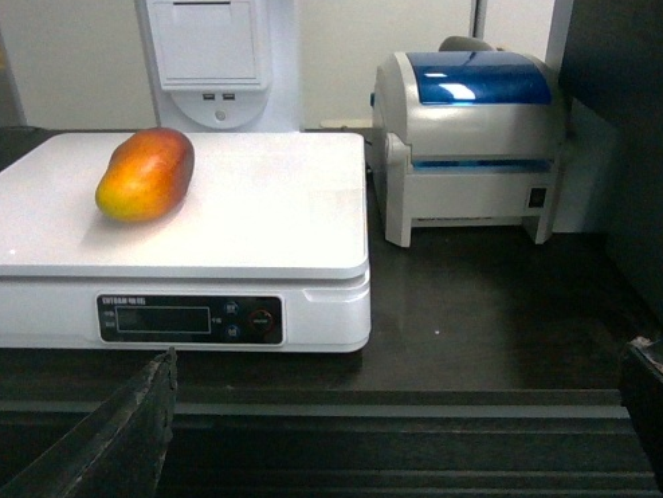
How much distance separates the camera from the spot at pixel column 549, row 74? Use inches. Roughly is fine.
Looks like 21 in.
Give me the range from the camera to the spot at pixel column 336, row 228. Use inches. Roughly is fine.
16 in or so.
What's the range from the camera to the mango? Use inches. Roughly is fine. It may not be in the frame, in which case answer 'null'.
I'd say 16 in.
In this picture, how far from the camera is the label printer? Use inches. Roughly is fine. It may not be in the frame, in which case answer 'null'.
Roughly 20 in.
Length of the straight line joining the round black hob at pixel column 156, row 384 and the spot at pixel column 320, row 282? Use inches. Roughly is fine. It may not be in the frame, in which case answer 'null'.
null
